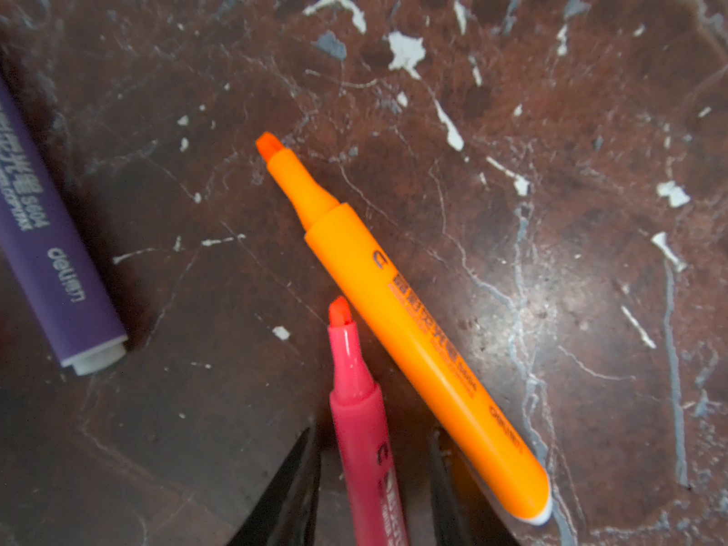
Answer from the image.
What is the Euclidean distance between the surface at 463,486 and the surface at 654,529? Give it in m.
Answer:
around 0.080 m
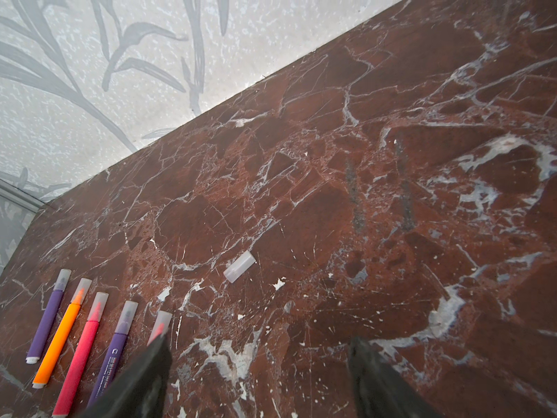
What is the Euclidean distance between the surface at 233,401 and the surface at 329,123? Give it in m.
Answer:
around 0.317 m
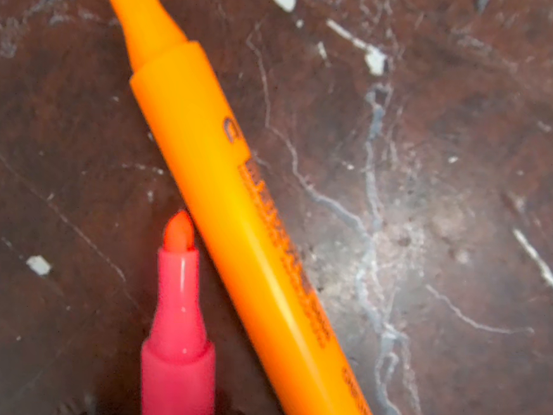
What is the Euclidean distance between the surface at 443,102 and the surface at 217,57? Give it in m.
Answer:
around 0.047 m
